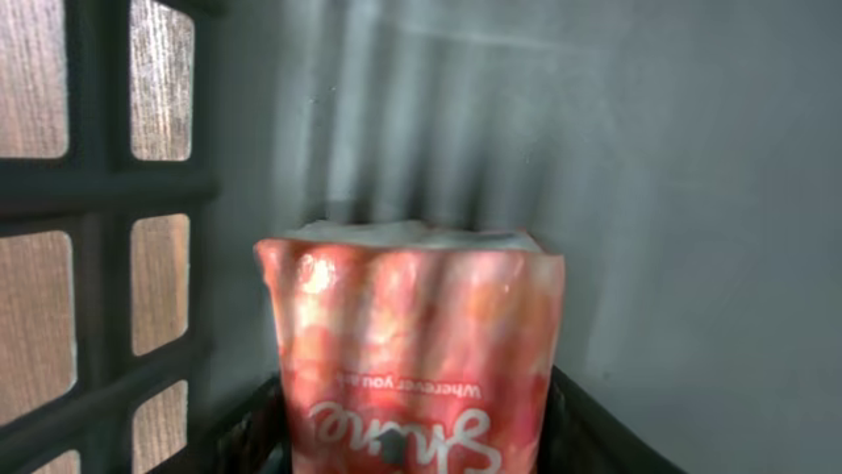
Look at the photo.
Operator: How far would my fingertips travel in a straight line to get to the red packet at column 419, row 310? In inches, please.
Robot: 1.2 inches.
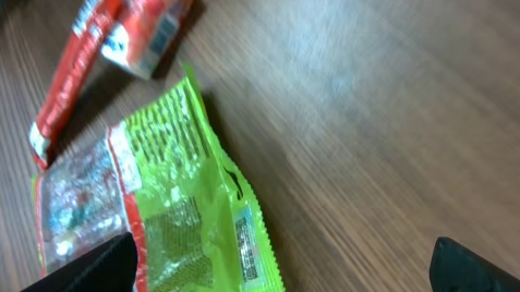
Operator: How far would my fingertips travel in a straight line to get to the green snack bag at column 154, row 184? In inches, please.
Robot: 5.8 inches.
